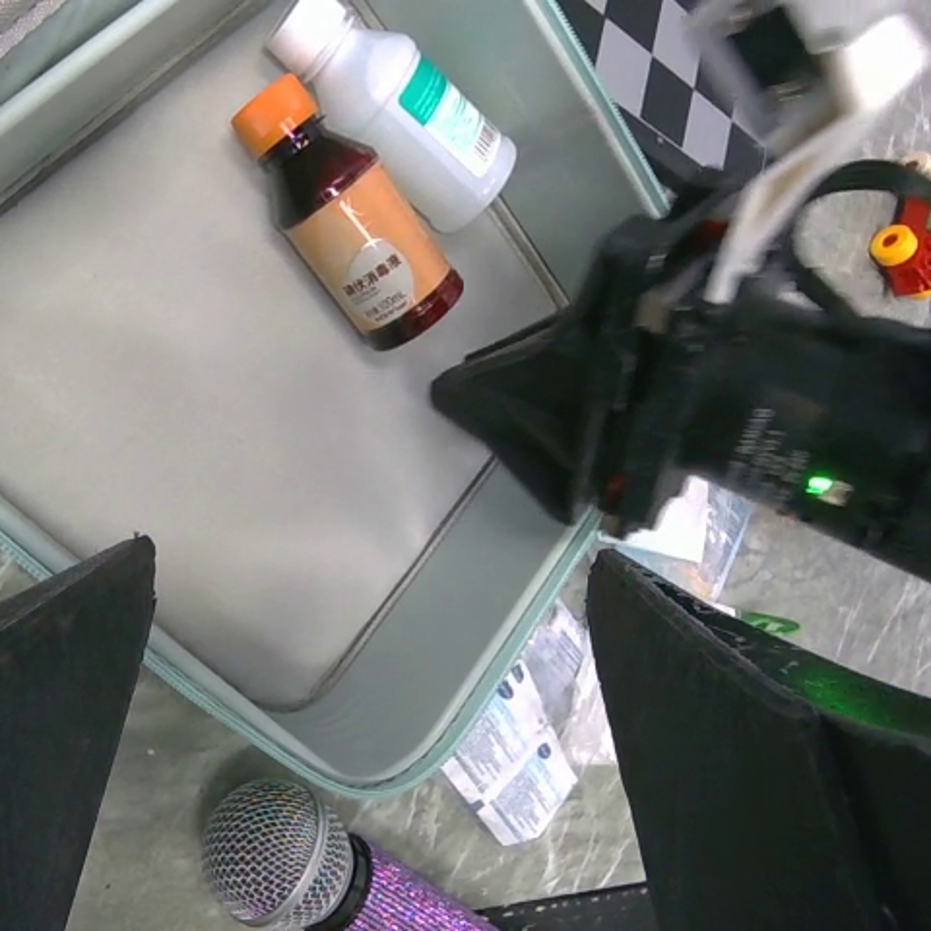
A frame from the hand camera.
the brown bottle seen at 344,214 actual length: 0.100 m
the brown bottle seen at 344,214 width across: 0.042 m
